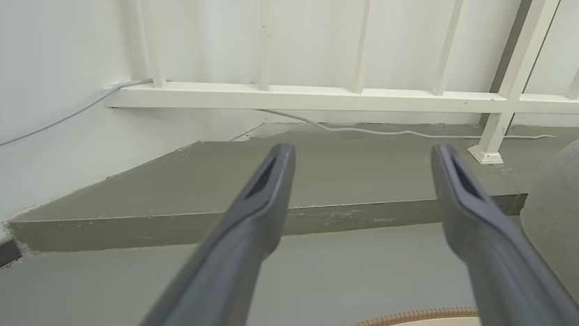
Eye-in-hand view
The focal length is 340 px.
Depth estimate for the spot at (x=486, y=231), please.
2.7 inches
Estimate how far the spot at (x=486, y=231) lies from the spot at (x=36, y=191) in the physical scene.
29.5 inches
What depth would a depth sensor at the camera report for the spot at (x=203, y=31)?
29.2 inches
Need depth of the spot at (x=495, y=158) from the camera.
32.6 inches
